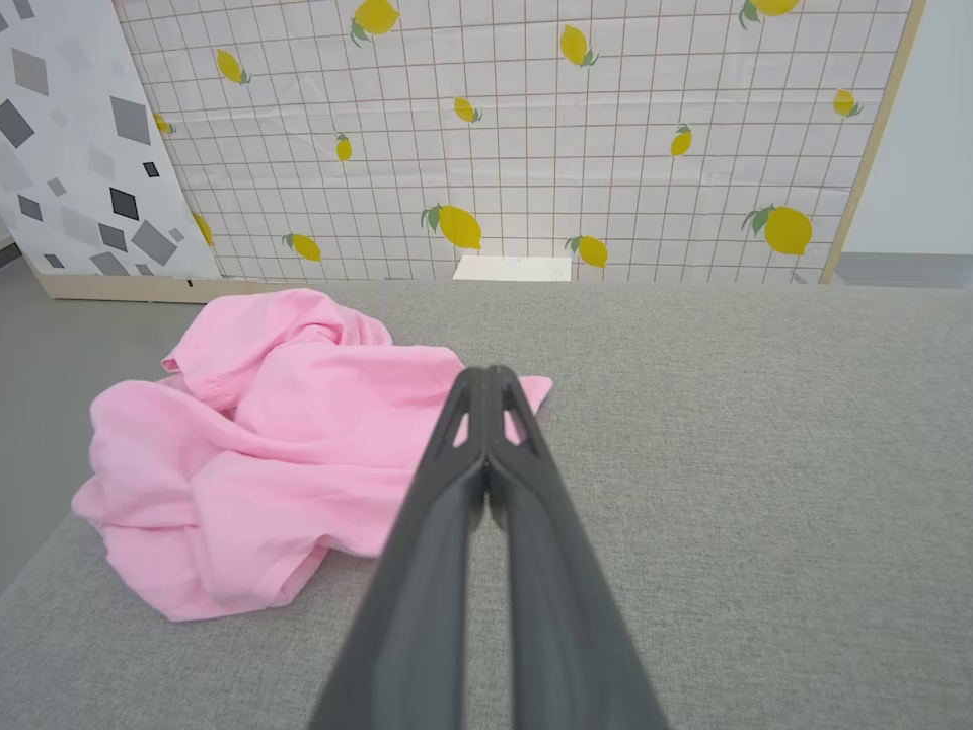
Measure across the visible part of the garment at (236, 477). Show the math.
Physical size ≈ 19.0 cm
Edge pixels: (172, 620), (319, 293)
Apparent size = √((319 - 172)² + (620 - 293)²) = 359 px
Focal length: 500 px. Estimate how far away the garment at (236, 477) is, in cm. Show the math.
Distance = focal length · physical size / apparent size = 500 · 19.0 / 359 = 26.5 cm
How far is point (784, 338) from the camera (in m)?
0.35
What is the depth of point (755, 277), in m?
0.90
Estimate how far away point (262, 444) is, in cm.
24.5
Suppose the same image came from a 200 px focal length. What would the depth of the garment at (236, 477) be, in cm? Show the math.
Distance = focal length · physical size / apparent size = 200 · 19.0 / 359 = 10.6 cm
